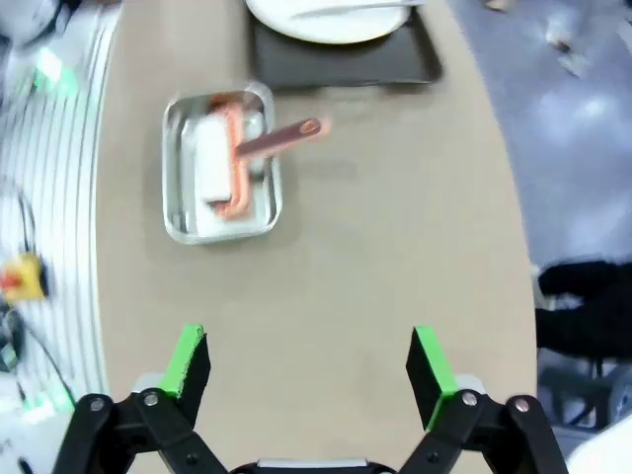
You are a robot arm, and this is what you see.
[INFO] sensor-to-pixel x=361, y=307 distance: 431 mm
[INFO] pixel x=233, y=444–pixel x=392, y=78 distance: 546 mm
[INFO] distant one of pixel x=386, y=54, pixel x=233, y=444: Pixel x=386, y=54
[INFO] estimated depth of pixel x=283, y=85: 451 mm
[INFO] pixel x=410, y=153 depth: 467 mm
